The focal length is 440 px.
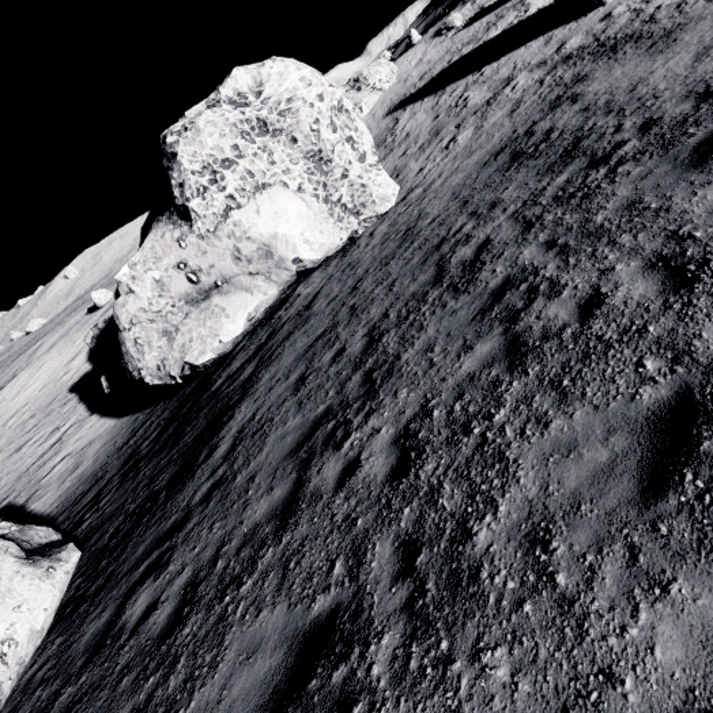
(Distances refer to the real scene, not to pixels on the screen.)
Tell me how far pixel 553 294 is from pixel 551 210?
3.13 meters

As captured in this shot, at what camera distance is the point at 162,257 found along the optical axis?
16628 millimetres

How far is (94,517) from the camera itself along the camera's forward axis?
46.3ft

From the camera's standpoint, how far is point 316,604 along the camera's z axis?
5066 millimetres

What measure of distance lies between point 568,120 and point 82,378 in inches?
1570

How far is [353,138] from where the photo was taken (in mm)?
15695

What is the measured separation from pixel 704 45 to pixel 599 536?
41.8 ft

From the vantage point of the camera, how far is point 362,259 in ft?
49.7

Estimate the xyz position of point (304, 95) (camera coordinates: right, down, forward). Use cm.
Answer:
(-179, -897, 1443)

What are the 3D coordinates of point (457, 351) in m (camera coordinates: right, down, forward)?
(1.64, -0.10, 6.99)

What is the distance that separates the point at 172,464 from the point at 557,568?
11353mm

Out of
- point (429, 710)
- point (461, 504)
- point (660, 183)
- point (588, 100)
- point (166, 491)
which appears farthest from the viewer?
point (588, 100)

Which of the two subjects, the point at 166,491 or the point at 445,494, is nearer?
the point at 445,494

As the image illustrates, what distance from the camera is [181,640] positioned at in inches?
247

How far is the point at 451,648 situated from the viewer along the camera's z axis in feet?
12.2

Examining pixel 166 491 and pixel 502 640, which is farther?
pixel 166 491

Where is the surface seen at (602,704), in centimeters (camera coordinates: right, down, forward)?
(155, 218, 285)

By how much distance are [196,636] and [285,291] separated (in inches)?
530

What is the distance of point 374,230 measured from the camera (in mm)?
16822

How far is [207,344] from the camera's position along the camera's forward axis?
54.3ft

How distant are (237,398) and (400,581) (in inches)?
372

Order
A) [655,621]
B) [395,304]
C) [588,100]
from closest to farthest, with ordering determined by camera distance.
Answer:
[655,621] < [395,304] < [588,100]

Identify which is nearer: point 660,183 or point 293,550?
point 293,550
